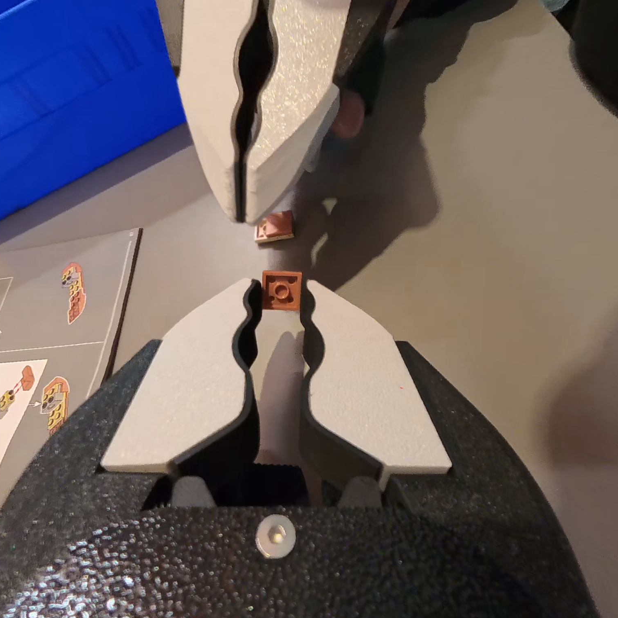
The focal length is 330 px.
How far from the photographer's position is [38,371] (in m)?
0.184

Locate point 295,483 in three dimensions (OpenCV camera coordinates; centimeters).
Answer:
(-0.7, 7.6, 14.1)

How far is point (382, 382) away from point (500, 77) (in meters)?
0.241

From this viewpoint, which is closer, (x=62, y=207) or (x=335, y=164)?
(x=335, y=164)

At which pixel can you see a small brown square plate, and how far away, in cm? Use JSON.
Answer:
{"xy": [281, 290], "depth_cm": 13.6}

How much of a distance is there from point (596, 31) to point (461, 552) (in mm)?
282

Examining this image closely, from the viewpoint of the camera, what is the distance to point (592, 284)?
0.520 feet

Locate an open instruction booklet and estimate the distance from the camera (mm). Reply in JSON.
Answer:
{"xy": [29, 345], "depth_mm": 194}

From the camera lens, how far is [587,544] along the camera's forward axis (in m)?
0.121

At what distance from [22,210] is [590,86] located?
0.413 metres

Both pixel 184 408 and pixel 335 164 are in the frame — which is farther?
pixel 335 164

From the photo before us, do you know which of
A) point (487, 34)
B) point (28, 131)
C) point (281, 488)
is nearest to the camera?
point (281, 488)

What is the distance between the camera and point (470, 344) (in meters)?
0.156

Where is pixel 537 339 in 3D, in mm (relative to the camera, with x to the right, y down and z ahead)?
(98, 14, 152)

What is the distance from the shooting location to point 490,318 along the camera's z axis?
159mm

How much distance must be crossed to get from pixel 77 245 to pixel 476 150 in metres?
0.272

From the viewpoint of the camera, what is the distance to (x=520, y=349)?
15.1 cm

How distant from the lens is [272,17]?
0.115 meters

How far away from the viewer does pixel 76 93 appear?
213 millimetres
